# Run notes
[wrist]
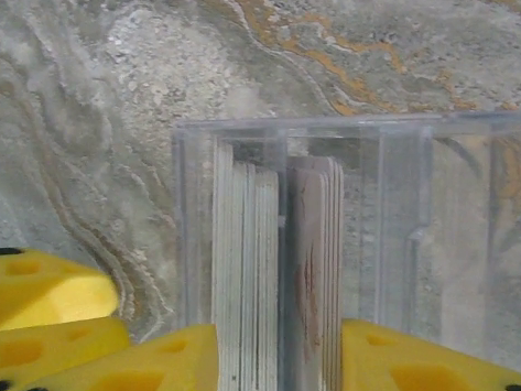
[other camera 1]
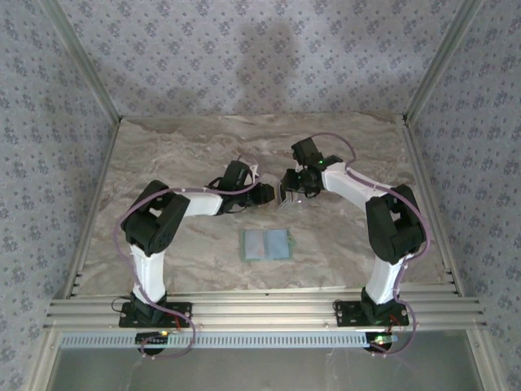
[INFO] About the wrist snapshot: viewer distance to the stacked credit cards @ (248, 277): 4.0in
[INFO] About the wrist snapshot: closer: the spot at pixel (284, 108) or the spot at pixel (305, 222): The spot at pixel (305, 222)
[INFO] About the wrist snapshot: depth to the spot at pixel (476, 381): 2.5in
